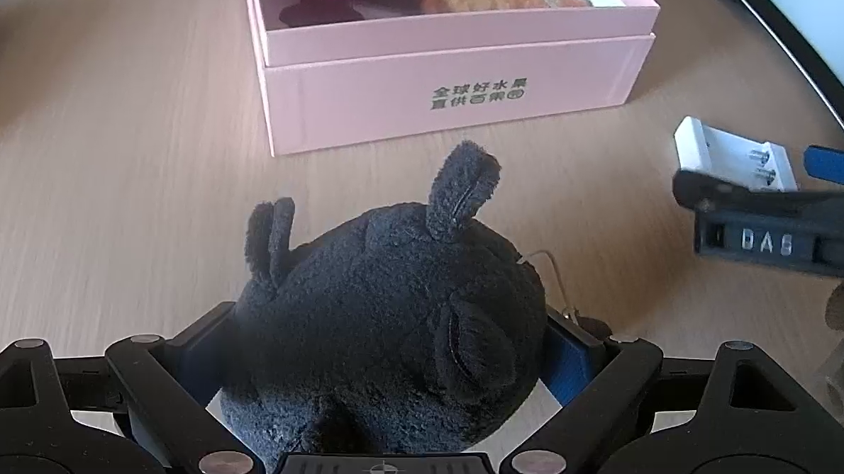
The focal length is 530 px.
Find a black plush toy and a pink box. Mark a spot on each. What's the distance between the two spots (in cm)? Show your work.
Black plush toy: at (398, 329), depth ≈ 10.3 cm
Pink box: at (378, 77), depth ≈ 22.3 cm
Offset across the image ≈ 7.4 cm
Depth offset = 22.3 - 10.3 = 12.0 cm
Distance = sqrt(offset across the image^2 + depth offset^2) = sqrt(7.4^2 + 12.0^2) = 14.1 cm
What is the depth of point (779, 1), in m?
0.328
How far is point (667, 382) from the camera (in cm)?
8.3
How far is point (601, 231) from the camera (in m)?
0.230
